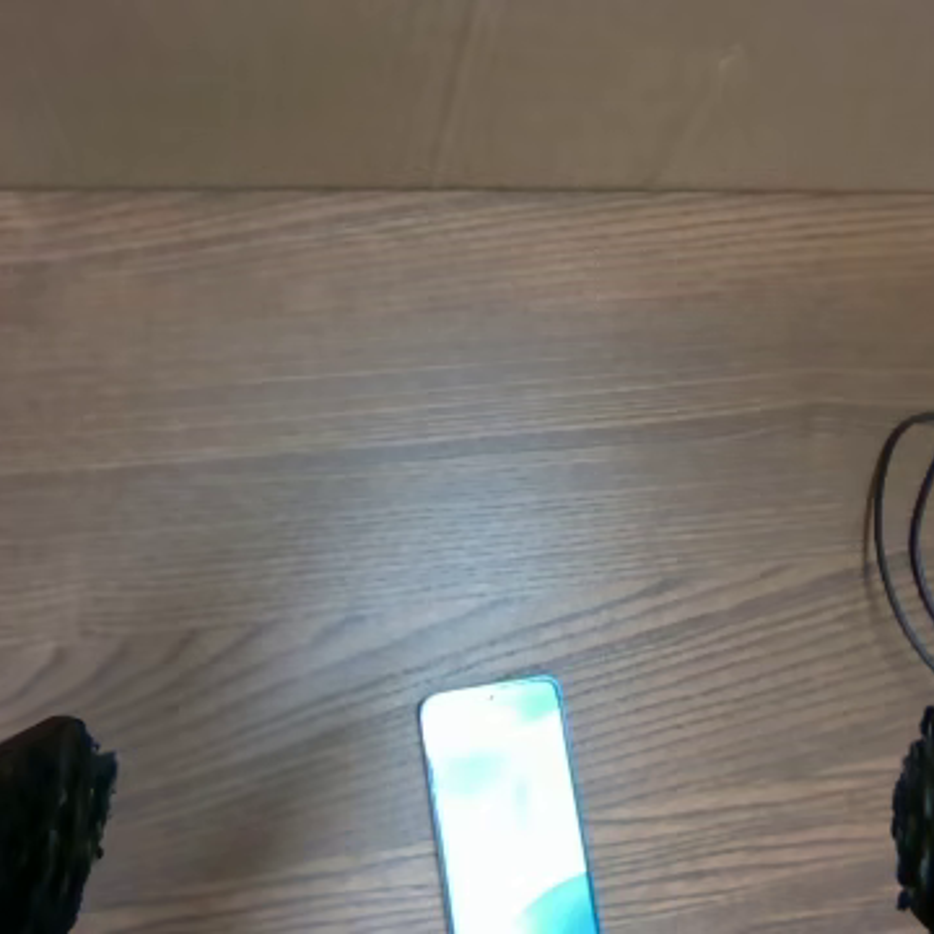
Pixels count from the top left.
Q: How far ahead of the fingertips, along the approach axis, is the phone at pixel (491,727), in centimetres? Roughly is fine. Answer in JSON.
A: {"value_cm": 27}
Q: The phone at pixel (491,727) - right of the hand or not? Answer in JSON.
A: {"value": false}
